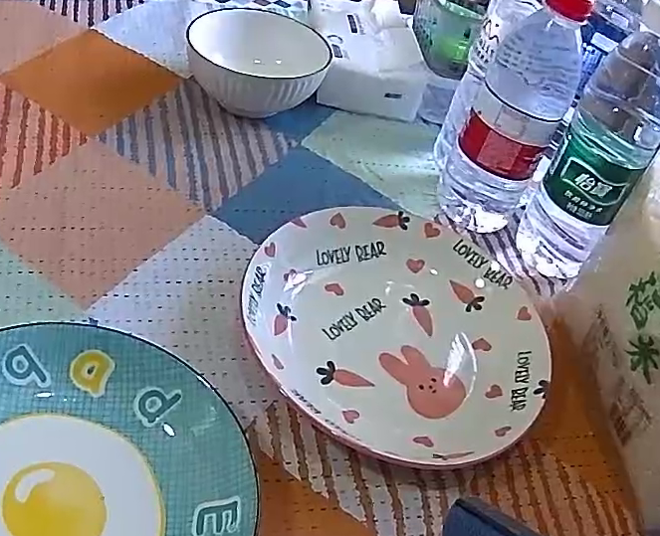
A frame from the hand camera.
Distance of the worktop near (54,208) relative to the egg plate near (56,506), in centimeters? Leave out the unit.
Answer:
22.9
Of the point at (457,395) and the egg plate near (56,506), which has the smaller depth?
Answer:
egg plate near (56,506)
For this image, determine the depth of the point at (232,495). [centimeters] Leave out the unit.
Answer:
35.1
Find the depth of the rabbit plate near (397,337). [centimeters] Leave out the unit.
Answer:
47.3
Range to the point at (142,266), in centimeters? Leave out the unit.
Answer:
47.2
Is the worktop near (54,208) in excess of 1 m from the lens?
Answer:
no
